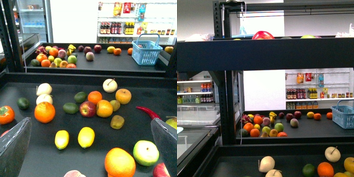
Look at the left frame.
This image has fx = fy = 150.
- Would moving the gripper 10 centimetres in its pointing direction leave it still before the large orange fruit near (119, 163)? Reply YES or NO.
- YES.
- In the gripper's frame, what is the left/right and up/down move toward the large orange fruit near (119, 163)?
- Right: 11.9 centimetres, down: 35.1 centimetres.
